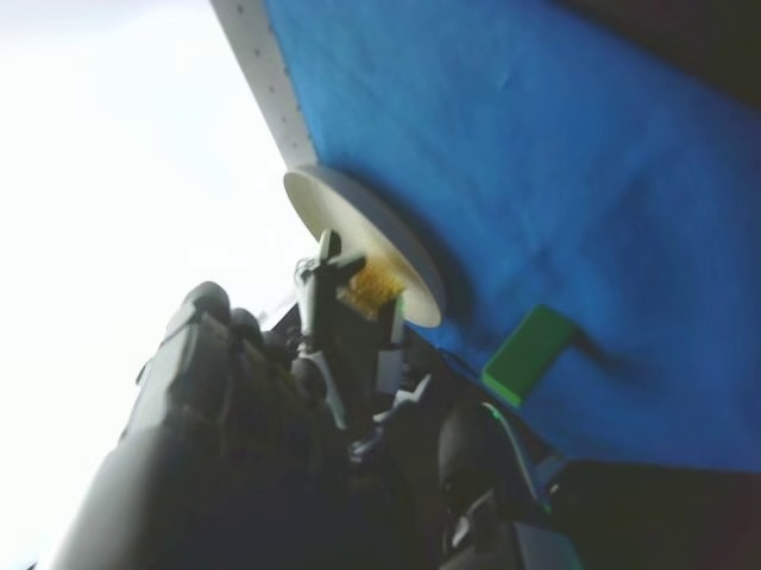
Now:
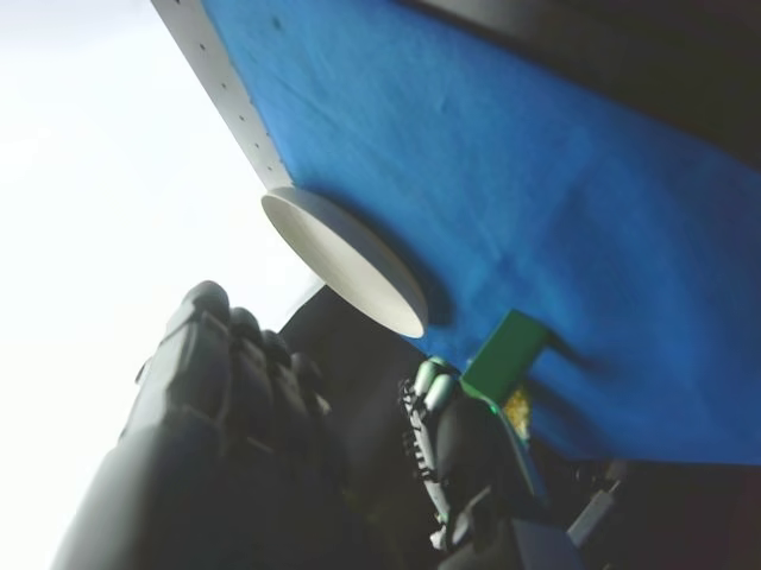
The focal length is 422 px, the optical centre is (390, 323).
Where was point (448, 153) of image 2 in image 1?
[501, 136]
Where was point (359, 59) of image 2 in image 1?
[419, 29]
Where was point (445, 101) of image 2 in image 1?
[508, 78]
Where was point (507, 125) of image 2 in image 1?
[574, 107]
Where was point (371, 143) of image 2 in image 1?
[415, 121]
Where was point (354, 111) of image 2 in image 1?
[402, 85]
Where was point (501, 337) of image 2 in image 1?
[527, 332]
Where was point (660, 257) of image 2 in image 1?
[719, 255]
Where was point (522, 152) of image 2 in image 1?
[585, 138]
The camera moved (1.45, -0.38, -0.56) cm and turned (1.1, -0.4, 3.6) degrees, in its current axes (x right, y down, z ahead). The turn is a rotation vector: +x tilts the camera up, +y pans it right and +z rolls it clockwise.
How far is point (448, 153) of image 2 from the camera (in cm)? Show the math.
Match in image 1: (501, 136)
Lens distortion: small
Corrected for the turn = (501, 136) rotated by (-1.1, 0.4, -3.6) degrees = (492, 139)
Shift in x = 492 - 448 = 44 px
Pixels from centre = 492 - 390 = 102 px
Depth = (focal length * move right - pixels from centre * move ahead) / shift = (422 * 1.45 - 102 * (-0.56)) / 44 = (611.9 - (-57.12)) / 44 = 669.02 / 44 = 15.2 cm
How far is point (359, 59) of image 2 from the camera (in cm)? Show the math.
Match in image 1: (419, 29)
Lens distortion: too large to triangulate
Depth: about 13.7 cm
